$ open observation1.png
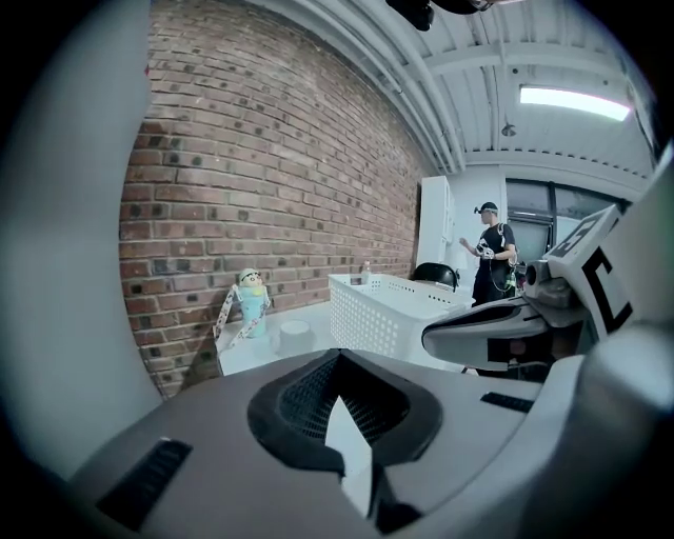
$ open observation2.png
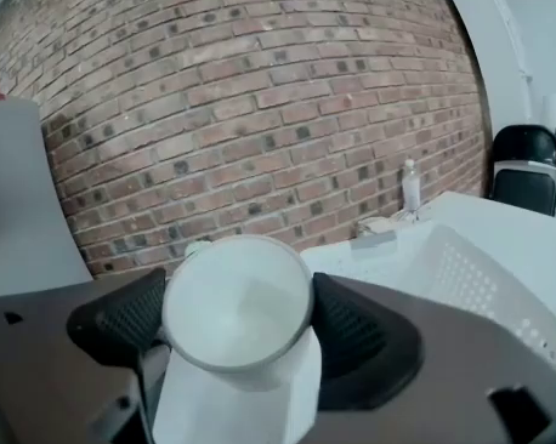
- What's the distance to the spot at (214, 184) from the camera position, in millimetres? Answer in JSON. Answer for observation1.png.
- {"result_mm": 422}
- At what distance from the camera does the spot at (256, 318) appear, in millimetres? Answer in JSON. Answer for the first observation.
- {"result_mm": 447}
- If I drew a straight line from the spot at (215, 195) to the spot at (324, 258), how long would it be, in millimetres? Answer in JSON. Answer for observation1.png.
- {"result_mm": 556}
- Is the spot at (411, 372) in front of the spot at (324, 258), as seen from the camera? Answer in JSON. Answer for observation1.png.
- {"result": true}
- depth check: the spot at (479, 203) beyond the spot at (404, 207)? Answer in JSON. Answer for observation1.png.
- {"result": true}
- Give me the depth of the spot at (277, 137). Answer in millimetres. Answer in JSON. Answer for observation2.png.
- {"result_mm": 480}
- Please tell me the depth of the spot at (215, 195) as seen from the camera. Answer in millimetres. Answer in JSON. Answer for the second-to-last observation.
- {"result_mm": 433}
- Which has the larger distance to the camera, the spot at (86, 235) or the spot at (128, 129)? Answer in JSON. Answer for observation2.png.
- {"result": "spot at (86, 235)"}
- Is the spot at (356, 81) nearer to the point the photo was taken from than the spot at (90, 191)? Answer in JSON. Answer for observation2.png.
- {"result": false}
